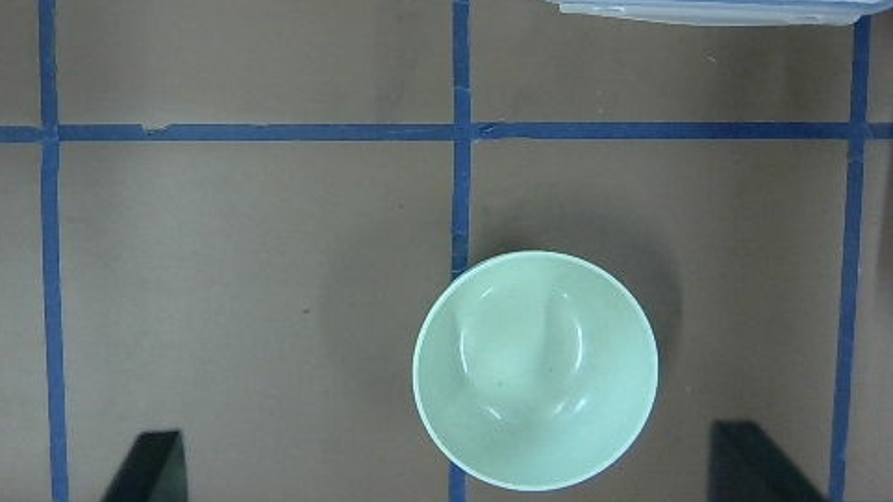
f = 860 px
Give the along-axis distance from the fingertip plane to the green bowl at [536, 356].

~35.4 cm.

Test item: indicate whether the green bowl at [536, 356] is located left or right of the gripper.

Right.

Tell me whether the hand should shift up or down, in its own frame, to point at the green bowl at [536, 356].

Down.

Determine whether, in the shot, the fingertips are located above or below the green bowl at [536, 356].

Below.

